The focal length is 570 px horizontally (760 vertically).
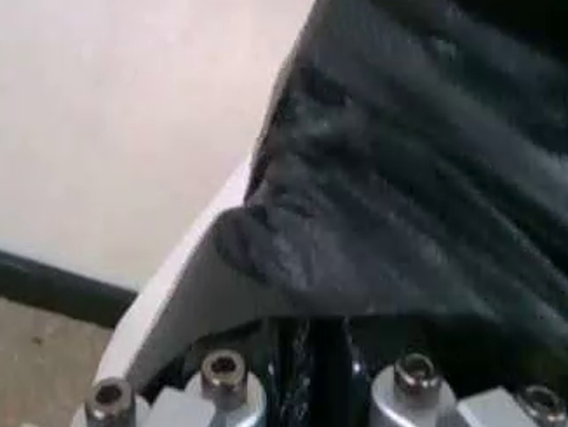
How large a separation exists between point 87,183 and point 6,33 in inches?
5.01

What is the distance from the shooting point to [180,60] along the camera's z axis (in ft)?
1.47

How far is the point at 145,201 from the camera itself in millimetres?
528

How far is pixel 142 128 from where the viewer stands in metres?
0.48

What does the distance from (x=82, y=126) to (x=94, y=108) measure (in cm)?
1.9

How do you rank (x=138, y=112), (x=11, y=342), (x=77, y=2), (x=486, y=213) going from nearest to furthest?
(x=486, y=213), (x=77, y=2), (x=138, y=112), (x=11, y=342)

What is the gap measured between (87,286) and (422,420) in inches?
21.65

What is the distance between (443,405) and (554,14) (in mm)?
67

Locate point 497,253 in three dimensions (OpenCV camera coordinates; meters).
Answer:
(0.041, 0.006, 0.113)

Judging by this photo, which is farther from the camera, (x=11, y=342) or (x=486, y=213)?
(x=11, y=342)

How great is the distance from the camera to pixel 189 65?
452mm

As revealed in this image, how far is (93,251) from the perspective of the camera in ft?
1.83

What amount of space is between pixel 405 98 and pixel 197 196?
42.8cm

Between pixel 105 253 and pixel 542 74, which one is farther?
pixel 105 253

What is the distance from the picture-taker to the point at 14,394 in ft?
1.75

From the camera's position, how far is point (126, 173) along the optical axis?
19.98 inches

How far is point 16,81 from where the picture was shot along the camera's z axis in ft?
1.44

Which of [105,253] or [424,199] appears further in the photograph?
[105,253]

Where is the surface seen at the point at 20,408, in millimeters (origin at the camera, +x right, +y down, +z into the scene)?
(-260, 145, 528)

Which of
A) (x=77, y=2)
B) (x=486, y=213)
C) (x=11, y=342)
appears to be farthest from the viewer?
(x=11, y=342)

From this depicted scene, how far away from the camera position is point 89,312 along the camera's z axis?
603 millimetres

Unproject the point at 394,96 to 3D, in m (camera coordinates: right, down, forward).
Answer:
(0.023, -0.018, 0.120)

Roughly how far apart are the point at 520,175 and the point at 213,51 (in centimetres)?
36.0
